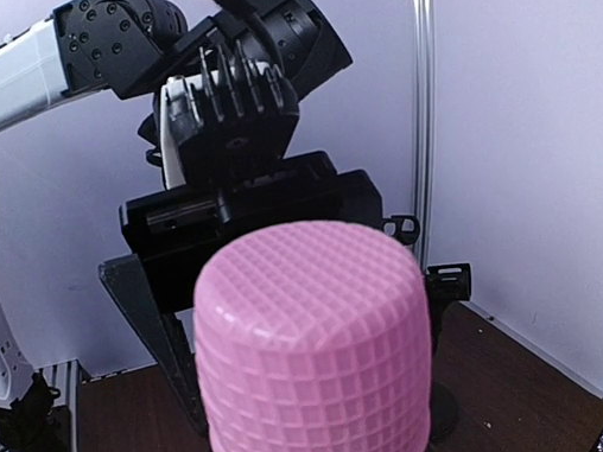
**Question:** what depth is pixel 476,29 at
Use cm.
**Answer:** ~58.1 centimeters

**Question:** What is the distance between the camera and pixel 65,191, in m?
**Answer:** ~0.540 meters

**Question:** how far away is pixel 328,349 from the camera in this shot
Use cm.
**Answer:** ~4.7 centimeters

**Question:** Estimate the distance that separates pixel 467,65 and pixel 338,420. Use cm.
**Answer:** ~71.2 centimeters

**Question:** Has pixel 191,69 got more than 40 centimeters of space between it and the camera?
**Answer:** no

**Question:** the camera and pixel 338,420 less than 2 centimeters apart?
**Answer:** no

